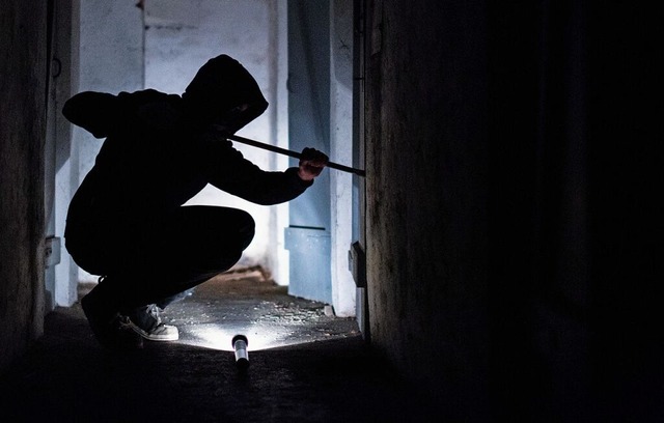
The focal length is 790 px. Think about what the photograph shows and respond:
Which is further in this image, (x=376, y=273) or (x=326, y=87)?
(x=326, y=87)

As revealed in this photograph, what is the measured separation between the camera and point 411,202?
9.87ft

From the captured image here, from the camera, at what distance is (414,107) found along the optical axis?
2.95m

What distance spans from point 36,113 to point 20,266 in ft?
2.72

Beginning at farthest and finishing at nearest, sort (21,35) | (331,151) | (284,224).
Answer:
(284,224) → (331,151) → (21,35)

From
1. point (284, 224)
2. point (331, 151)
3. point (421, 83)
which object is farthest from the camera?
point (284, 224)

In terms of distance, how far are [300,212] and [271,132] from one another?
1576 mm

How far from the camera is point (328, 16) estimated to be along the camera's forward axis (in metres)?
5.26

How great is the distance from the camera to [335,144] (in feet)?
16.2

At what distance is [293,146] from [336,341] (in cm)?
205

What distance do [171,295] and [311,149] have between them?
1.03 meters

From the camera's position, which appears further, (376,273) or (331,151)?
(331,151)

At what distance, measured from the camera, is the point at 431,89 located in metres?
2.72

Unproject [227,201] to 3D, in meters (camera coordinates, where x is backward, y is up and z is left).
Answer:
(-7.23, 0.09, 0.95)

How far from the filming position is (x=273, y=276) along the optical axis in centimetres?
688

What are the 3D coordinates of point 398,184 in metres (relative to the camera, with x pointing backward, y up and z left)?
(-3.21, 0.11, -0.27)

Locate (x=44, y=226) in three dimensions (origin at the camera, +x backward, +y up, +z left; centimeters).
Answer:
(-414, -8, 151)

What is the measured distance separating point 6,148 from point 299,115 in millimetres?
2800

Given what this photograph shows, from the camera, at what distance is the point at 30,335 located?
12.6ft

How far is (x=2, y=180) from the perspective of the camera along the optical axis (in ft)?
10.4

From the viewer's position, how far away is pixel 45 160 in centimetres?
433

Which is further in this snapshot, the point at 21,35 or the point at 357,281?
the point at 357,281

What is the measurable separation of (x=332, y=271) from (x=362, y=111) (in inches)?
47.9
